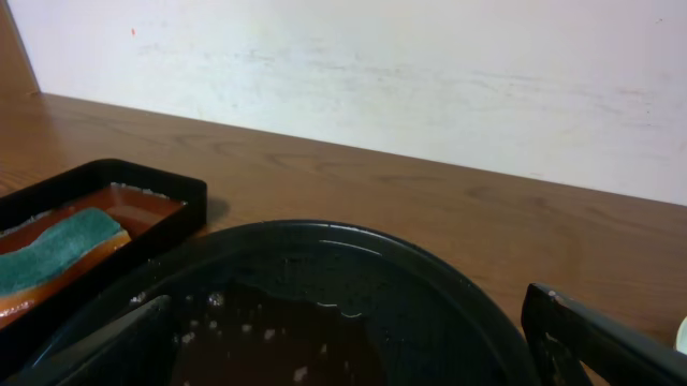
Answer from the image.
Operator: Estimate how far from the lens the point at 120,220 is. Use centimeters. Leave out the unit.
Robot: 40.3
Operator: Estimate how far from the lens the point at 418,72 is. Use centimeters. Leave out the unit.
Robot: 55.2
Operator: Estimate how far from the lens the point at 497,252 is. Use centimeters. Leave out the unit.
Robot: 39.4
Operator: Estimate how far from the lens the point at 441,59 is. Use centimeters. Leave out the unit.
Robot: 53.4
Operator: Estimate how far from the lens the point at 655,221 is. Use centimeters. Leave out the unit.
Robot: 47.4
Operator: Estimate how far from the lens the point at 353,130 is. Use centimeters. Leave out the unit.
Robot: 63.1
